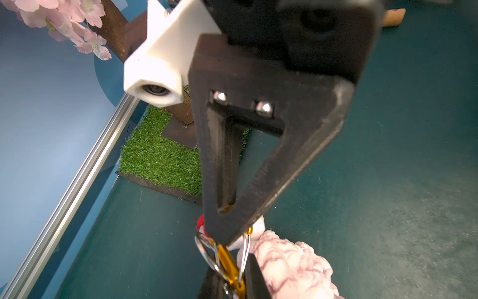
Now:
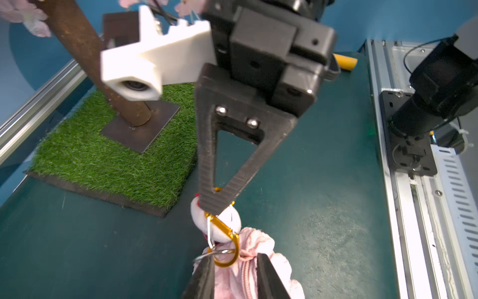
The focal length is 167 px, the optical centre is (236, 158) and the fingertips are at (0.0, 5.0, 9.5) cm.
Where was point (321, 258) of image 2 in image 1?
[413, 269]
